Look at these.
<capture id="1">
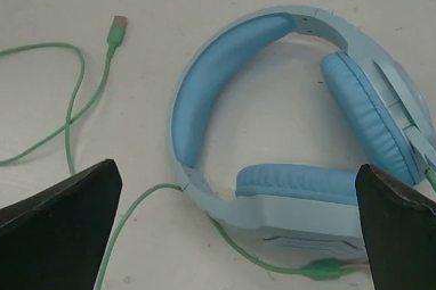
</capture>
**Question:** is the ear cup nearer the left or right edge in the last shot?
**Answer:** Right

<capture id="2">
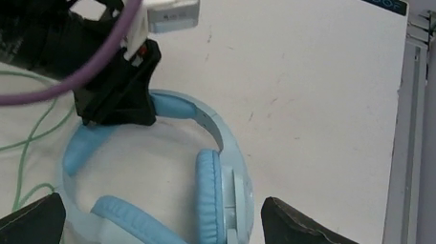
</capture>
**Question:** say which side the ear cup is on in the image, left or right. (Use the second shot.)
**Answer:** Left

